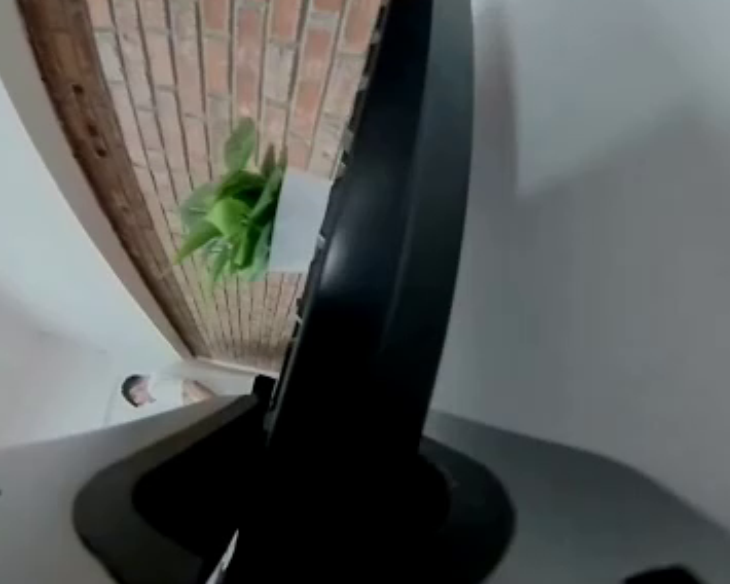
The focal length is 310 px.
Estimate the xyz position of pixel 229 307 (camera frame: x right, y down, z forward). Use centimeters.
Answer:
(-66.1, 8.9, 143.0)

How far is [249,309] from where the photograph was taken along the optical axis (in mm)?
1425

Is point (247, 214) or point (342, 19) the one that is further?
point (342, 19)

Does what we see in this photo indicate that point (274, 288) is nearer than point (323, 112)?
No

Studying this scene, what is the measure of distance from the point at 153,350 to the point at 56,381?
4.366ft

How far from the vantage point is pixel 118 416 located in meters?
2.18

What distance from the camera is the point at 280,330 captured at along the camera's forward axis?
1650 millimetres

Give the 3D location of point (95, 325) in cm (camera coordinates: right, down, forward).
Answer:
(-173.8, 28.7, 156.8)

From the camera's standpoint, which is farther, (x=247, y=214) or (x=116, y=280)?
(x=116, y=280)

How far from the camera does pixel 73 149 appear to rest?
20.86 inches

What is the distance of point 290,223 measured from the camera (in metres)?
0.24

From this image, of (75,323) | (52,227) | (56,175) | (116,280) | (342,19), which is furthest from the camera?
(75,323)

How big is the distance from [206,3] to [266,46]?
0.404 ft

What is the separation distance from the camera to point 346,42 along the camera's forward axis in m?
0.40

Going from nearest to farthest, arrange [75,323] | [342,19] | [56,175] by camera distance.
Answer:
[342,19] < [56,175] < [75,323]

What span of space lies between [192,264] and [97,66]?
31.38 inches

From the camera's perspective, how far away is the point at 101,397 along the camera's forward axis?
2.15 meters

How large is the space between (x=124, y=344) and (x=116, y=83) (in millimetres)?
2158

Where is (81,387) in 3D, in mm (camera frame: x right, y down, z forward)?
(-2510, 993, 2079)

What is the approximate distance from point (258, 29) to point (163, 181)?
501 millimetres

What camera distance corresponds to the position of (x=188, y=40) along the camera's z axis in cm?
36.3

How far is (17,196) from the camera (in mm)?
500

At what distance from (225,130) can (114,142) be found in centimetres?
32.0
